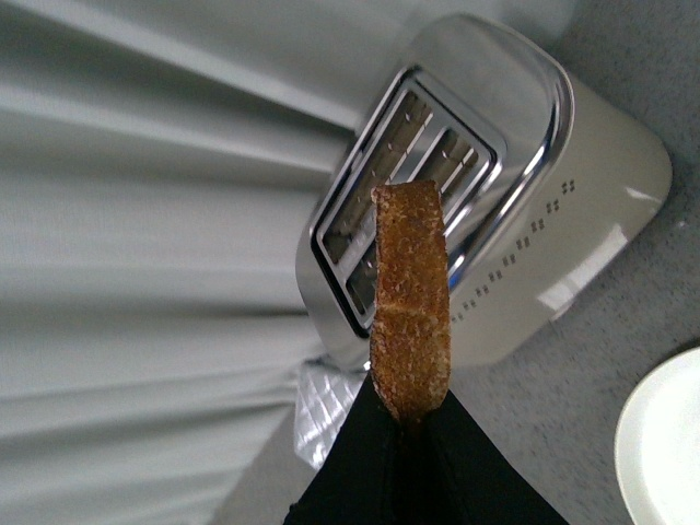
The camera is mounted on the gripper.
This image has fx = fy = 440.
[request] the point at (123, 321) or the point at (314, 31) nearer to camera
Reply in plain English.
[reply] The point at (314, 31), it seems.
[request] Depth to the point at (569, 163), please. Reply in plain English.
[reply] 0.224 m from the camera.
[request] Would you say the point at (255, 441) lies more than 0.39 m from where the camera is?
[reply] yes
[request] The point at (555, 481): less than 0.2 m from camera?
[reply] no
